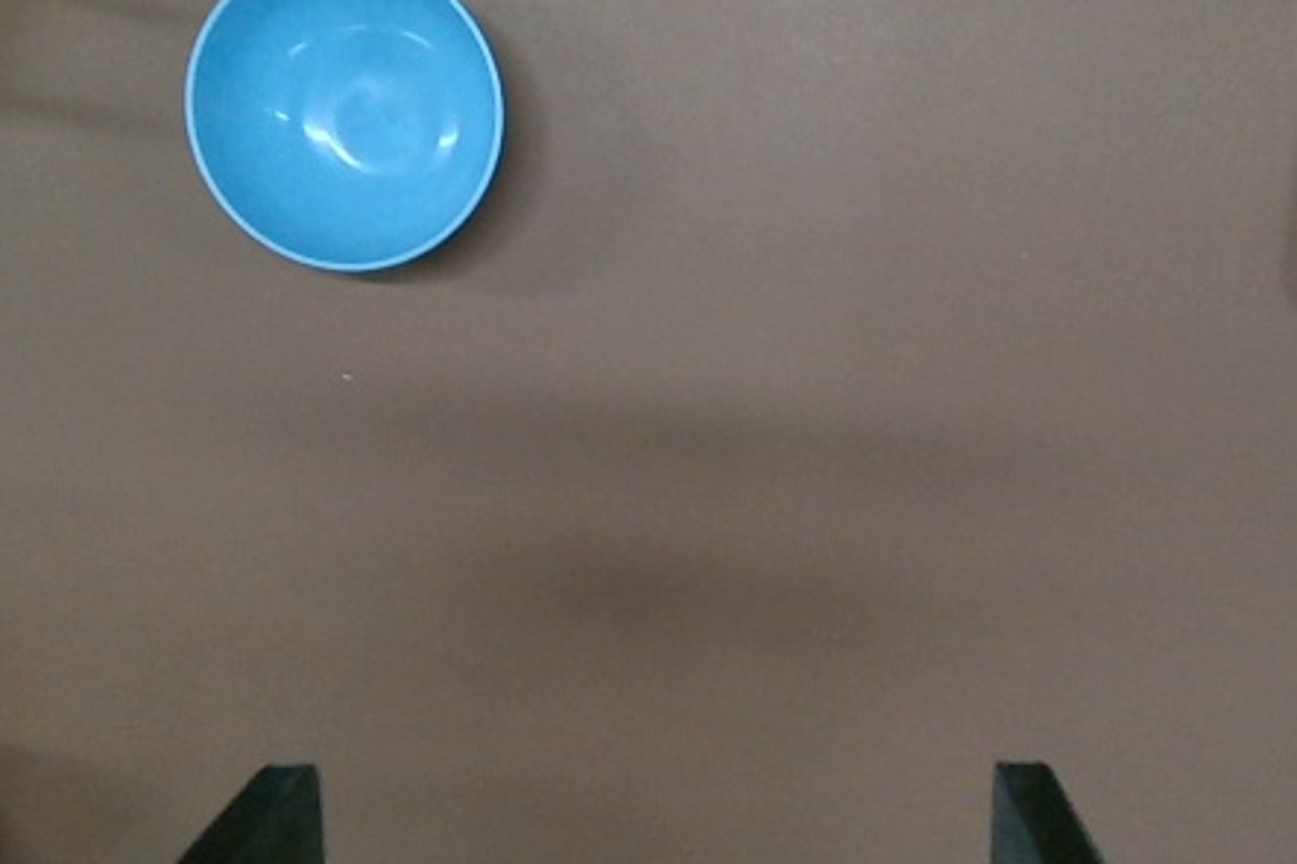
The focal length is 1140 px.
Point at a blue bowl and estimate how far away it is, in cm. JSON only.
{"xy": [346, 103], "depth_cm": 51.2}
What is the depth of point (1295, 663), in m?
0.568
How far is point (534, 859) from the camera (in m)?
0.582
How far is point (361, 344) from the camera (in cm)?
54.4
